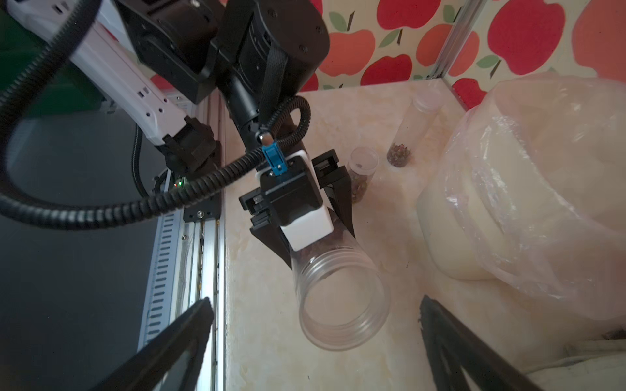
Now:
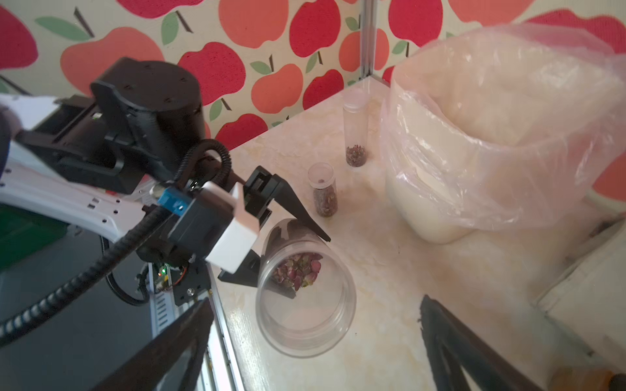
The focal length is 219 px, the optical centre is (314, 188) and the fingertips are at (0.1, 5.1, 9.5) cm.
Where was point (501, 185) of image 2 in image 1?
[568, 259]
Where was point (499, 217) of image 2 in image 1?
[545, 288]
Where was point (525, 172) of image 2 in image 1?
[605, 259]
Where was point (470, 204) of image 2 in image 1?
[522, 261]
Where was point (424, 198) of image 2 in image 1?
[464, 231]
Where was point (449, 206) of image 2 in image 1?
[489, 251]
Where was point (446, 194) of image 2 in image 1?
[493, 238]
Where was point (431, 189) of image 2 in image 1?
[476, 226]
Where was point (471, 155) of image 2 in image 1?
[550, 215]
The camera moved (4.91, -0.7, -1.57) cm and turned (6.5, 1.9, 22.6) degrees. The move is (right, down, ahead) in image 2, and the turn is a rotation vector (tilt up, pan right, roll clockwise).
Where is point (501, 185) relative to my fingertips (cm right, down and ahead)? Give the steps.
In image 1: (568, 259)
Lens distortion: small
Corrected for the turn = (568, 259) rotated by (-6.5, -1.9, -22.6) degrees = (568, 182)
Shift in x = 568 - 501 = 67 px
Pixels from centre = 568 - 314 = 254 px
Depth = (focal length · move right - pixels from centre · move ahead) / shift = (219 · 4.91 - 254 · (-1.57)) / 67 = (1075.29 - (-398.78)) / 67 = 1474.07 / 67 = 22.0 cm
Right of the camera = (x - centre x) · depth / focal length = (501 - 314) · 22.0 / 219 = 18.8 cm
Down from the camera = (y - centre y) · depth / focal length = (185 - 188) · 22.0 / 219 = -0.3 cm
Offset = (right, down, depth) - fingertips = (18.8, -0.3, 22.0) - (0.1, 5.1, 9.5) = (18.7, -5.4, 12.5) cm
Between the fingers? no
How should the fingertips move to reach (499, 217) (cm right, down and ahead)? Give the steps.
In image 1: (545, 288)
Lens distortion: small
Corrected for the turn = (545, 288) rotated by (-6.5, -1.9, -22.6) degrees = (563, 217)
Shift in x = 563 - 499 = 64 px
Pixels from centre = 563 - 314 = 249 px
Depth = (focal length · move right - pixels from centre · move ahead) / shift = (219 · 4.91 - 249 · (-1.57)) / 64 = (1075.29 - (-390.93)) / 64 = 1466.22 / 64 = 22.9 cm
Right of the camera = (x - centre x) · depth / focal length = (499 - 314) · 22.9 / 219 = 19.3 cm
Down from the camera = (y - centre y) · depth / focal length = (217 - 188) · 22.9 / 219 = 3.0 cm
Offset = (right, down, depth) - fingertips = (19.3, 3.0, 22.9) - (0.1, 5.1, 9.5) = (19.2, -2.1, 13.4) cm
Between the fingers? no
